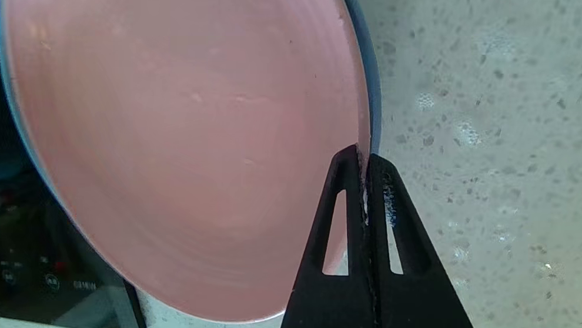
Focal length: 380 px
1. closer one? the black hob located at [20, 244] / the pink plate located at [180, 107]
That would be the pink plate.
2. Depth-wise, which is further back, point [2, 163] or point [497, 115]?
Point [2, 163], by depth.
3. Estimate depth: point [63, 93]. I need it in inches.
That's 7.9 inches.
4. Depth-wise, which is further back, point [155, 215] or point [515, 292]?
Point [155, 215], it's more distant.
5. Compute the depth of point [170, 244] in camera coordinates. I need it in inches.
7.9 inches or so.
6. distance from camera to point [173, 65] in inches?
It's 7.3 inches away.
